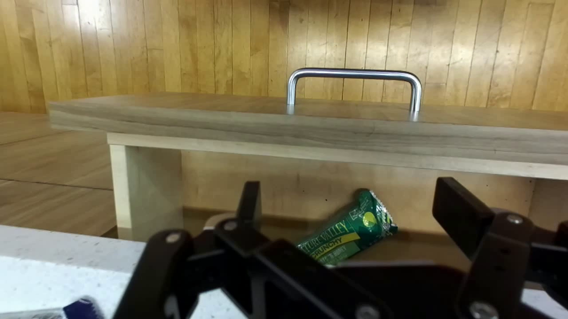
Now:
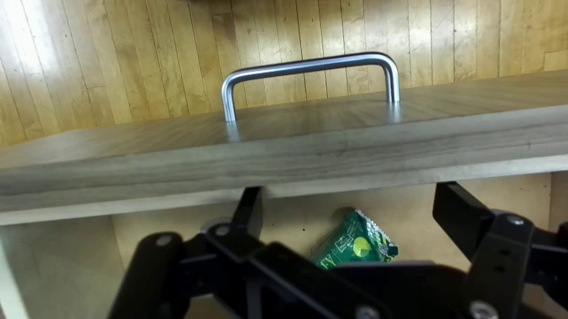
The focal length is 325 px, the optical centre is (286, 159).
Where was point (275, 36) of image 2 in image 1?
[324, 29]
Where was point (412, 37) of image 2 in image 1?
[454, 51]
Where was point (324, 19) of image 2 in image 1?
[373, 20]
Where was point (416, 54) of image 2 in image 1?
[455, 68]
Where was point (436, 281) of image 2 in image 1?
on the gripper
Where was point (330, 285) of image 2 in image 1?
on the gripper
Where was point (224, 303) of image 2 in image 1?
on the gripper
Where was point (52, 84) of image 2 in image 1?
[117, 40]
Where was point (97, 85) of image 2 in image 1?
[156, 48]
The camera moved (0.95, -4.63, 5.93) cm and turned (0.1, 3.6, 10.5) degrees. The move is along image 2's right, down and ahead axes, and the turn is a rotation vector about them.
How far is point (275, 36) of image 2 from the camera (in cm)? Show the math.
Same point in image 1: (324, 29)
Lens distortion: small
Corrected for the turn = (324, 29) rotated by (-0.1, -3.6, -10.5) degrees = (279, 27)
Shift in y = 27 - 36 = -9 px, too small to triangulate
Depth by eye ≈ 81.8 cm
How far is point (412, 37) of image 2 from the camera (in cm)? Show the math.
Same point in image 1: (454, 51)
Lens distortion: small
Corrected for the turn = (454, 51) rotated by (-0.1, -3.6, -10.5) degrees = (407, 28)
Shift in y = 28 - 37 = -9 px, too small to triangulate
Depth by eye ≈ 83.2 cm
